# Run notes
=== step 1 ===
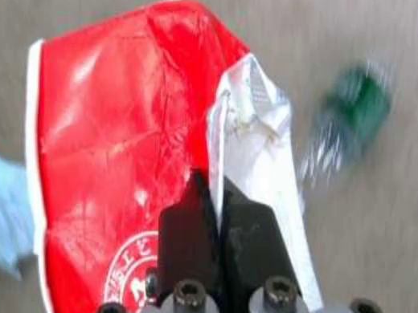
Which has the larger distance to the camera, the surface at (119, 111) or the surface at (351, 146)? the surface at (351, 146)
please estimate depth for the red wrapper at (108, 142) 150 millimeters
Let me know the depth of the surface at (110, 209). 144 millimeters
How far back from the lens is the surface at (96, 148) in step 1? 150 millimeters
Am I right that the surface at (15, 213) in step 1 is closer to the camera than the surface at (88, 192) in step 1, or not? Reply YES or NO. NO
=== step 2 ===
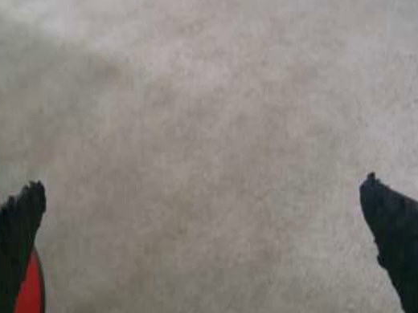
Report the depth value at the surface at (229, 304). 530 millimeters
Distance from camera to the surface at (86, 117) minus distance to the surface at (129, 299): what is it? 342 millimeters
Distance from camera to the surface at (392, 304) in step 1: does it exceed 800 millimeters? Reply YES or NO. NO
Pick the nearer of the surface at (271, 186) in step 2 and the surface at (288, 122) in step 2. the surface at (271, 186) in step 2
